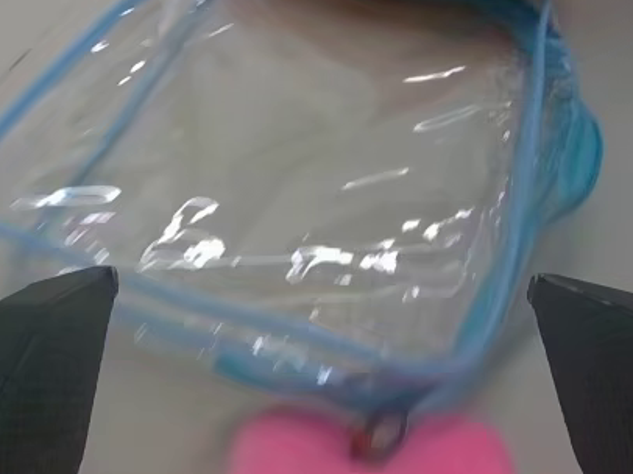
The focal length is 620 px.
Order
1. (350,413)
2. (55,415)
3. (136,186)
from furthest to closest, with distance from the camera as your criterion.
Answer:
(136,186)
(350,413)
(55,415)

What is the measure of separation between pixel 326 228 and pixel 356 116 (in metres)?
0.069

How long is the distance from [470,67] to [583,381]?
241mm

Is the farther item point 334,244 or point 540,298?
point 334,244

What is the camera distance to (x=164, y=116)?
11.86 inches

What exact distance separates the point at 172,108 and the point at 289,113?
0.059 meters

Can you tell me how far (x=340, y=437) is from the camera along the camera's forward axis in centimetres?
19.0

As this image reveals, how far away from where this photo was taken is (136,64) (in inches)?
12.95

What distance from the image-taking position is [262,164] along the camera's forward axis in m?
0.277

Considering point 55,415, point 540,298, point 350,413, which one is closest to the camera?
point 55,415

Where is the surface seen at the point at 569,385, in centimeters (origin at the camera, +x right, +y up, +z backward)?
(3.7, -2.2, -9.1)

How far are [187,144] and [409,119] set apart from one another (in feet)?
0.339

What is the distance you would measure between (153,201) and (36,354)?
20.6 centimetres

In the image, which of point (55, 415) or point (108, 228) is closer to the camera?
point (55, 415)

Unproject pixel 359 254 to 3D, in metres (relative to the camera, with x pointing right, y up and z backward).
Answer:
(0.016, -0.007, -0.240)

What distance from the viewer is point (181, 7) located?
0.358m

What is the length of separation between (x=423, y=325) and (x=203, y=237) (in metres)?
0.096

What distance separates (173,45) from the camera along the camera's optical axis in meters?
0.336

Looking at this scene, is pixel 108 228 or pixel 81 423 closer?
pixel 81 423

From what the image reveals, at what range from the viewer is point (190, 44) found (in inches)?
13.20

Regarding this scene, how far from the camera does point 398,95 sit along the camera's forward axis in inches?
11.68

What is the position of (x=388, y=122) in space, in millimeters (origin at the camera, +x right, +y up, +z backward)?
(33, 53, -287)

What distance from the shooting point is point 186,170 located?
10.91 inches
